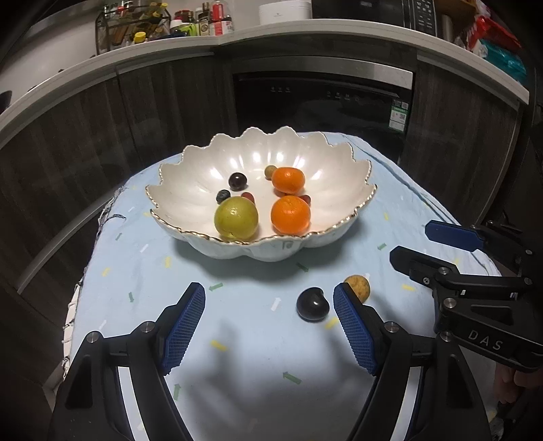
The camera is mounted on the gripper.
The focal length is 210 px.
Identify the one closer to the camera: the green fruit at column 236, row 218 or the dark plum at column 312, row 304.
The dark plum is closest.
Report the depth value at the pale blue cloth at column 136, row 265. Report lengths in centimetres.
Maybe 21.8 cm.
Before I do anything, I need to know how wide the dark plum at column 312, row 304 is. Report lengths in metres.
My estimate is 0.027 m.
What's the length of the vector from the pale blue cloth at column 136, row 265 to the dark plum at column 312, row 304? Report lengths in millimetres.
Straight line: 208 mm.
